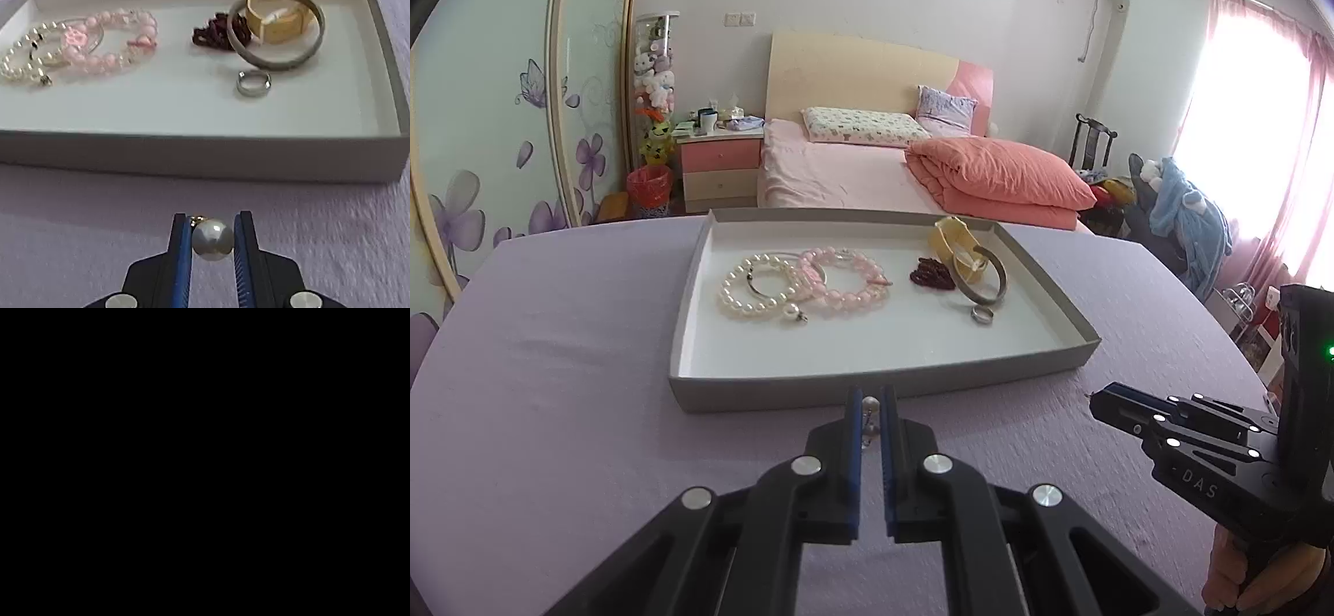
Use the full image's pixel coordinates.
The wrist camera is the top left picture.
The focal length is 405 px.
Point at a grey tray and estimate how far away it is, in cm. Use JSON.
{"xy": [162, 154], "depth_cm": 19.6}
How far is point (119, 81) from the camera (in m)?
0.279
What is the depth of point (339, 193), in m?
0.190
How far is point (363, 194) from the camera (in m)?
0.188
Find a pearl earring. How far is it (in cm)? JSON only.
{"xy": [212, 240], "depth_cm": 12.3}
